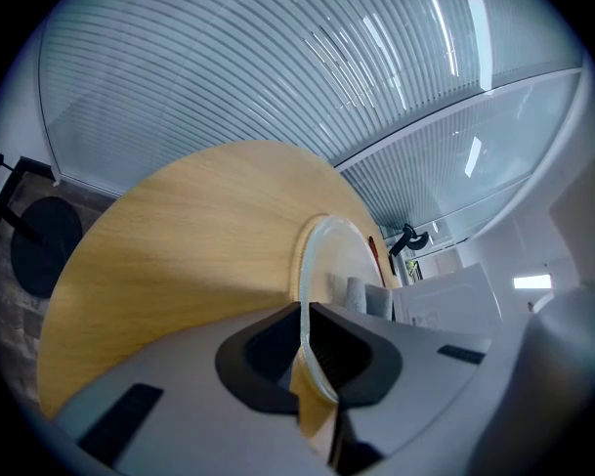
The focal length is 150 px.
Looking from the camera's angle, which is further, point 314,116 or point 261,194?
point 314,116

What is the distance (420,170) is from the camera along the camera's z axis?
50.4 cm

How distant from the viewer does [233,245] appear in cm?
9.4

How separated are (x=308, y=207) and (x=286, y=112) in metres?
0.320

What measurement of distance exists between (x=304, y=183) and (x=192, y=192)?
6.01 inches

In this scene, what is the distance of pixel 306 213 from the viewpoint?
0.582 ft

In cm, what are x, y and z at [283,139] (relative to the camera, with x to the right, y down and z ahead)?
(-4.2, -29.6, 39.0)

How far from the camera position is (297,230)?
15.2 centimetres

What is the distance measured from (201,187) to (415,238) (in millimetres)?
1243

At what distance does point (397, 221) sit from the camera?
0.947 metres

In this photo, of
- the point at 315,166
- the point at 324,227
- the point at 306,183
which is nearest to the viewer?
the point at 324,227

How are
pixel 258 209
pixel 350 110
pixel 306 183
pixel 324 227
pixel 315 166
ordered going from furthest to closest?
pixel 350 110
pixel 315 166
pixel 306 183
pixel 324 227
pixel 258 209

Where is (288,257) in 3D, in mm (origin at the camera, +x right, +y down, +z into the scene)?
(-8, 17, 130)

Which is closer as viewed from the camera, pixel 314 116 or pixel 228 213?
pixel 228 213

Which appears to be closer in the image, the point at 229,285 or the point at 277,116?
the point at 229,285

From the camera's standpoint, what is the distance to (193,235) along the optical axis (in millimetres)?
76

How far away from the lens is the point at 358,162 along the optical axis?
18.85 inches

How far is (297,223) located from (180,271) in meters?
0.115

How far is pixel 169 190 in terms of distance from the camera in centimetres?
7.0

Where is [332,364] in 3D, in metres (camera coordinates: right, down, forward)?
(0.022, 0.081, 0.077)

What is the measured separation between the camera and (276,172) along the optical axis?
0.526 feet

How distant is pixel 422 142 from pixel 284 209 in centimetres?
60.6
